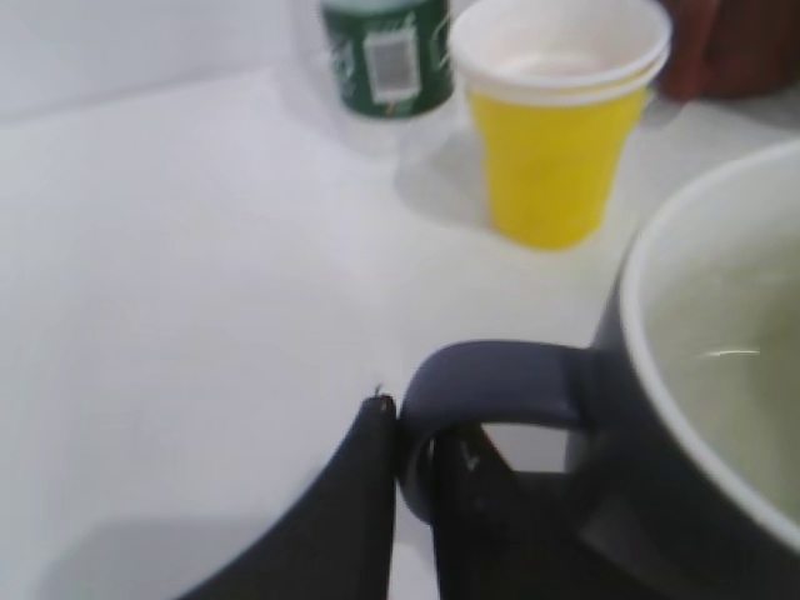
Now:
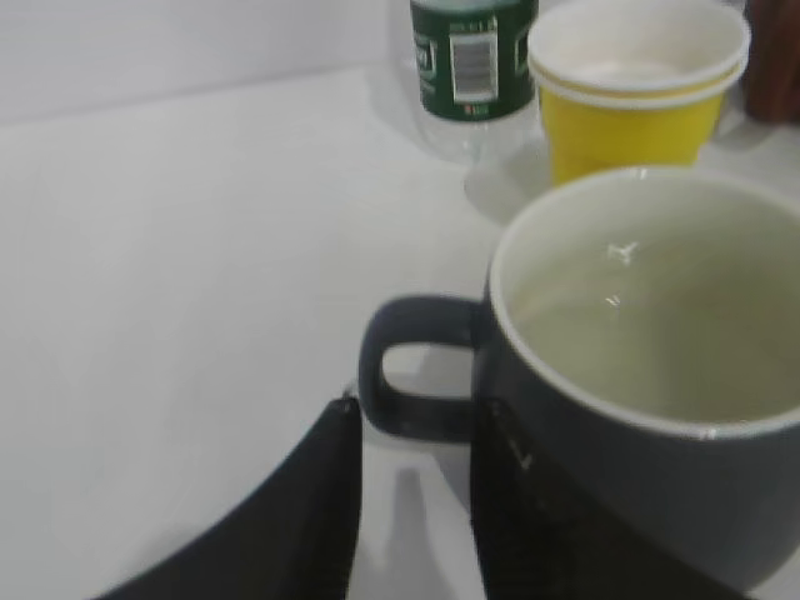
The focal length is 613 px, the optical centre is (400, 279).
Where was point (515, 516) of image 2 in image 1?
on the gripper
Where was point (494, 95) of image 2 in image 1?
[415, 92]
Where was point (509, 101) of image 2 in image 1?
[431, 97]
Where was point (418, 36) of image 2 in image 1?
[329, 35]
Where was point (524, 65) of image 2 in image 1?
[443, 60]
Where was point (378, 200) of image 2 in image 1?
[306, 209]
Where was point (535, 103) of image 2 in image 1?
[458, 97]
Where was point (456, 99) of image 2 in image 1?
[377, 99]
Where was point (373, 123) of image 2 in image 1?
[289, 125]
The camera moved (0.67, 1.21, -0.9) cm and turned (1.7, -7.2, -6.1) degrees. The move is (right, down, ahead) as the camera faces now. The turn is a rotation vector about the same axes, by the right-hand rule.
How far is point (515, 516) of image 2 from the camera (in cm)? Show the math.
In image 1: it moves with the camera, so can't triangulate
Depth ≈ 8.1 cm
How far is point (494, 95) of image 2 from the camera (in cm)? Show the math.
In image 1: (415, 92)
Lens distortion: small
With the camera's turn undone = (415, 92) rotated by (-1.7, 7.2, 6.1) degrees = (511, 116)
Disparity in y = 116 − 95 = 21 px
Pixels from centre = 116 − 279 = -163 px
Depth = (focal length × move down − pixels from centre × move ahead) ÷ disparity = (613 × 1.21 − (-163) × (-0.9)) ÷ 21 = (741.73 − 146.7) ÷ 21 = 595.03 ÷ 21 = 28.3 cm
